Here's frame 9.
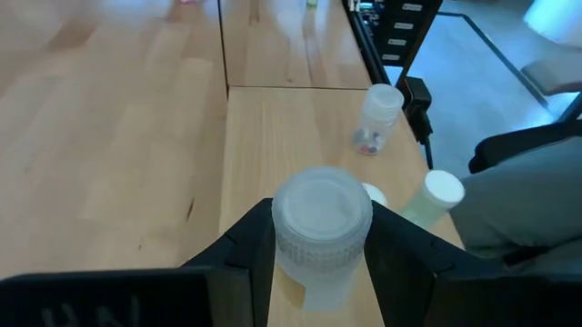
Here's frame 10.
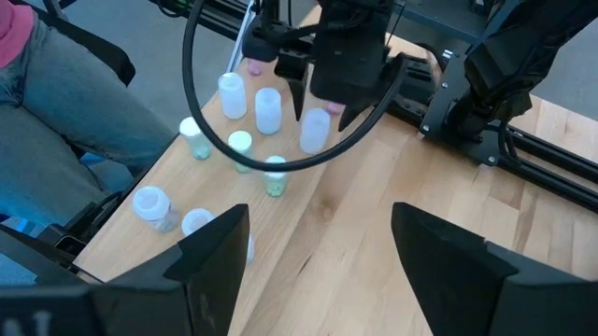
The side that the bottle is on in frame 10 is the left.
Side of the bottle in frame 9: right.
